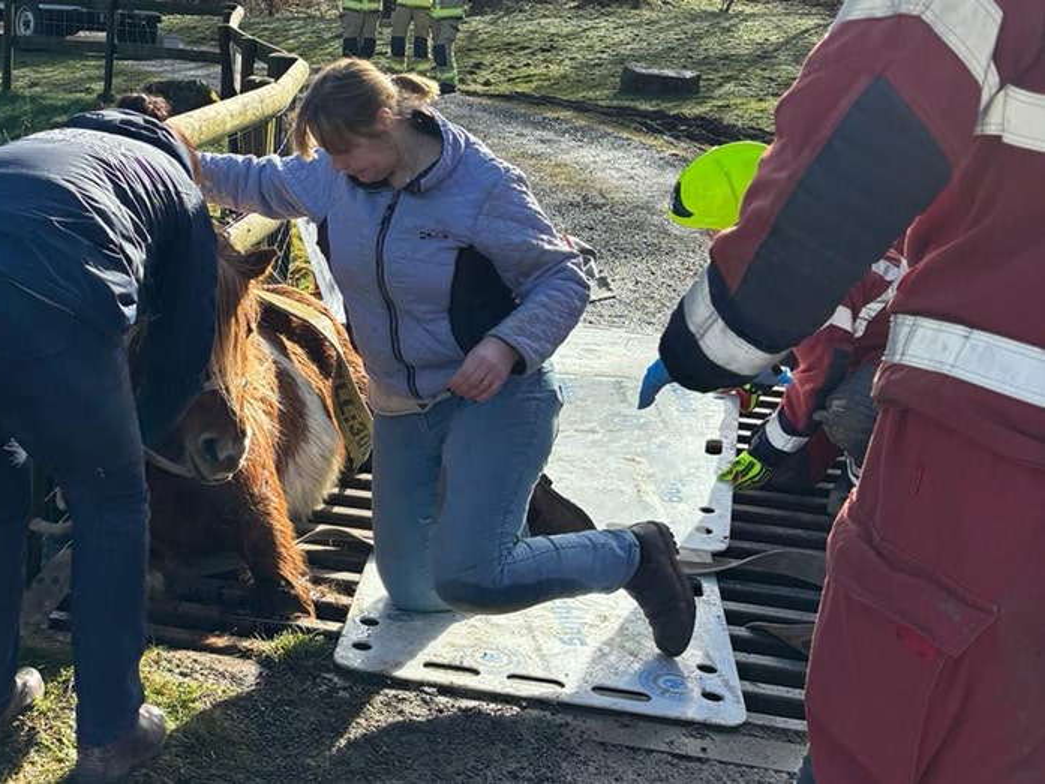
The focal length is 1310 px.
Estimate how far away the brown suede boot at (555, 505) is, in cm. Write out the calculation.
Edges: (527, 524), (595, 524)
True size ~ 21.1 cm
Size in the image = 595 - 527 = 68 px
Depth = focal length * true size / size in the image = 1310 * 21.1 / 68 = 406.5 cm
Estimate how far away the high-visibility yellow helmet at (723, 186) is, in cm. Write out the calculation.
Edges: (735, 141), (699, 230)
True size ~ 25.4 cm
Size in the image = sqrt((735 - 699)**2 + (230 - 141)**2) = 96 px
Depth = focal length * true size / size in the image = 1310 * 25.4 / 96 = 346.6 cm
